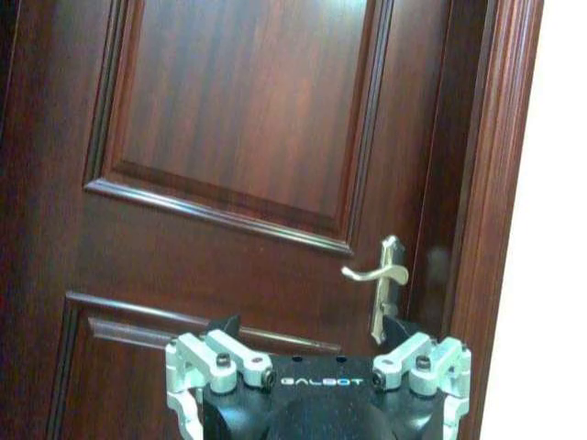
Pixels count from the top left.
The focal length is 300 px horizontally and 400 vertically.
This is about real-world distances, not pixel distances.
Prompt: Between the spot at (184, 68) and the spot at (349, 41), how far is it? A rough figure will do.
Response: About 11 inches.

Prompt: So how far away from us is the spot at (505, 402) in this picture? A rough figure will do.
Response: About 19 inches.

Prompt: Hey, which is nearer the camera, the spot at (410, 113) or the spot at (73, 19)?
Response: The spot at (73, 19).

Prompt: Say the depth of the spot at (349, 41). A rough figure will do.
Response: About 21 inches.

